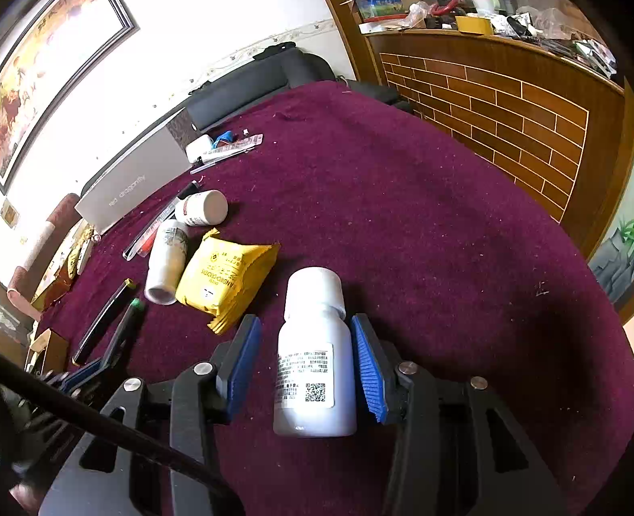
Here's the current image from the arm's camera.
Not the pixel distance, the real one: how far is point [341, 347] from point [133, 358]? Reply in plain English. 7.3 inches or so.
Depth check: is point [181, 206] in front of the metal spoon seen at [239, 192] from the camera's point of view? I don't see a metal spoon.
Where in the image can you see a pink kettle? I can't answer that: there isn't a pink kettle in the photo.
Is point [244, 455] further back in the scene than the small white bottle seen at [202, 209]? no
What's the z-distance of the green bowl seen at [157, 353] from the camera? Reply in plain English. I don't see a green bowl.
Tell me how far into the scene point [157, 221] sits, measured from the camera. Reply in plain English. I'd estimate 10.5 inches.
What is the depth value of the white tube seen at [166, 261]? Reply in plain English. It's roughly 7.1 inches from the lens.
